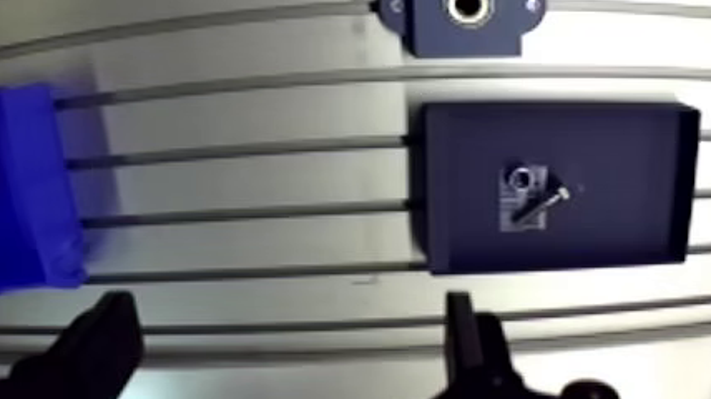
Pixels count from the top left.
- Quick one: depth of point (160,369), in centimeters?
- 52.2 cm
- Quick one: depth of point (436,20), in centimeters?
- 41.9 cm
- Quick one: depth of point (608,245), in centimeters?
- 48.2 cm
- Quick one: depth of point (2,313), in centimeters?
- 52.6 cm
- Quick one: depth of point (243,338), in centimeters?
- 52.3 cm
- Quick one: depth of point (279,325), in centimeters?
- 52.2 cm
